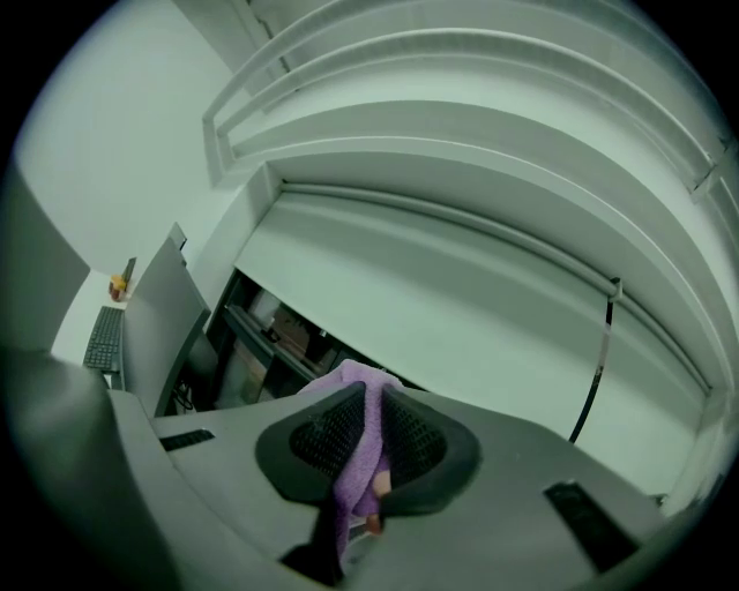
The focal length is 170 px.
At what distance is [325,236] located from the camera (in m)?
0.755

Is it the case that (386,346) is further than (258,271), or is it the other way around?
(258,271)

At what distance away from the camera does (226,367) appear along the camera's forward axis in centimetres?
92.4

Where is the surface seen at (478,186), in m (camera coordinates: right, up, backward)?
(0.347, 0.361, -0.467)

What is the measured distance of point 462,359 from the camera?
18.58 inches

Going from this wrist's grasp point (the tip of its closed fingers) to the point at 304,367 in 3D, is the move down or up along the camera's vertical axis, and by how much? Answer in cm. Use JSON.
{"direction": "down", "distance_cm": 25.4}

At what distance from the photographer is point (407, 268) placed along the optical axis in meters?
0.606

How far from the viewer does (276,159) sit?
0.790m

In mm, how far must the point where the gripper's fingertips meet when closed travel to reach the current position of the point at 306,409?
43

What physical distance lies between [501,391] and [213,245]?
1.465m

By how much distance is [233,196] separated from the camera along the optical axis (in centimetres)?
79.9

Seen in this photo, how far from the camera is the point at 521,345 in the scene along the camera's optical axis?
43.3cm

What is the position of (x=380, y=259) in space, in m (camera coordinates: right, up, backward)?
(0.029, 0.139, -0.644)

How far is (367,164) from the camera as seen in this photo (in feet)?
1.999

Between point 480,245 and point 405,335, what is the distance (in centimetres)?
42.0

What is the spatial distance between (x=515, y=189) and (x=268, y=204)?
128.5 centimetres

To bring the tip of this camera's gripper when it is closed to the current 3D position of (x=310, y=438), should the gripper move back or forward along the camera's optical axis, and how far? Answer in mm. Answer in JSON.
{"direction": "back", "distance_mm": 46}

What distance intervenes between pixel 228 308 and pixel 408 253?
107.0cm

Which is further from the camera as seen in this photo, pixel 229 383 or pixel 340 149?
pixel 229 383

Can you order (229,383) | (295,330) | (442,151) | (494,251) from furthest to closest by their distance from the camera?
(229,383)
(295,330)
(494,251)
(442,151)

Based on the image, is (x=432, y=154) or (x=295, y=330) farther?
(x=295, y=330)

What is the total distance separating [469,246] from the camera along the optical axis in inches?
22.45

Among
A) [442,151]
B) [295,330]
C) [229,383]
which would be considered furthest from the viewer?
[229,383]

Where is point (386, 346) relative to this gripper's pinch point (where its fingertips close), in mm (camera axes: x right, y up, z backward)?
(50, -107, -434)

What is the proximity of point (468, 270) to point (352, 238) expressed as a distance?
0.465 m

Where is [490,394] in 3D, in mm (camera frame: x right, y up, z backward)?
(344, -288, -418)

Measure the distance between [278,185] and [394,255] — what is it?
97.8 cm
